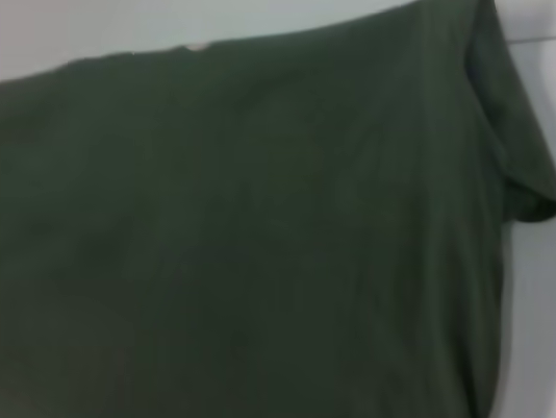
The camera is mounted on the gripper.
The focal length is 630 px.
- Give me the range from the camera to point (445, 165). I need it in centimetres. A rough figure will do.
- The camera depth at point (445, 165) is 31 cm.
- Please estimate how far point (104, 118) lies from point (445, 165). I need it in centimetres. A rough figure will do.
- The distance separating point (104, 118) and point (445, 165) is roughly 25 cm.
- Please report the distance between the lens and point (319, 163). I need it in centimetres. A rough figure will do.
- Point (319, 163) has a depth from the camera of 35 cm.
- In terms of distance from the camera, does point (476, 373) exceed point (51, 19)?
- no
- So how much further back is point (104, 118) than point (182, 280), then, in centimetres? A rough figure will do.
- Point (104, 118) is farther from the camera than point (182, 280) by 10 cm.
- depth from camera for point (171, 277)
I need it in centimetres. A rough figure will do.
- The estimated depth of point (171, 277) from the camera is 35 cm.
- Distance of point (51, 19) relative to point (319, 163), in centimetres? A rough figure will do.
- The estimated distance from point (51, 19) to point (319, 163) is 32 cm.
